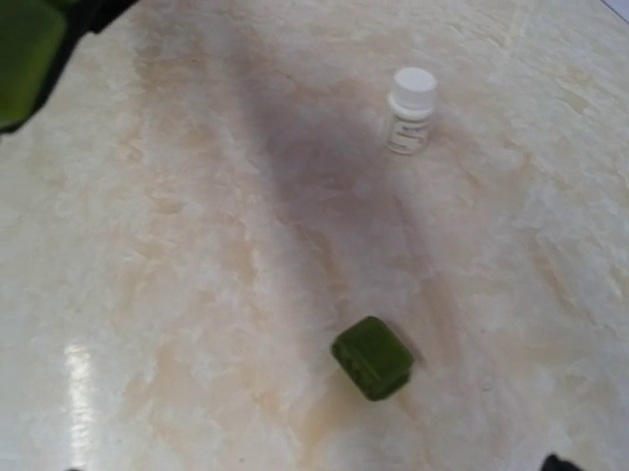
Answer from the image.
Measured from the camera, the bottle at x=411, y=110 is 0.341 m away.
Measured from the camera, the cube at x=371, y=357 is 0.250 m away.
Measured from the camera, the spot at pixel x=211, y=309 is 0.290 m away.
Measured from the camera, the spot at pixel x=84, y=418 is 0.246 m away.
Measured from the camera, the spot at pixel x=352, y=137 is 0.383 m away.
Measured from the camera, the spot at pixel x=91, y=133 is 0.380 m away.
